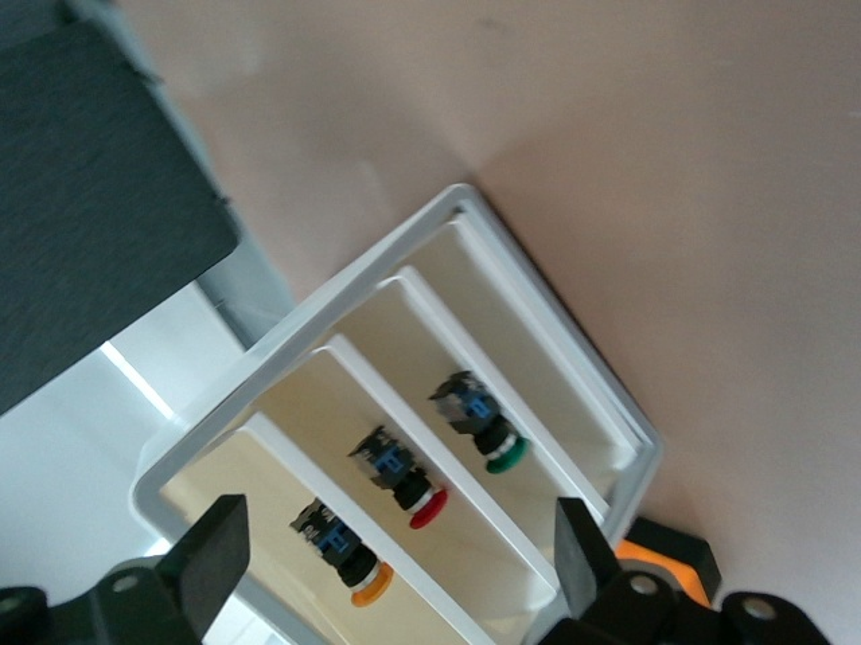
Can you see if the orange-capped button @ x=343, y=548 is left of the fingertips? Yes
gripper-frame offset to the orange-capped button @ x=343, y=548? 5.3 centimetres left, then 10.7 centimetres down, then 18.5 centimetres forward
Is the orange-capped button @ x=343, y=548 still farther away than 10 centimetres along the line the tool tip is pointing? Yes
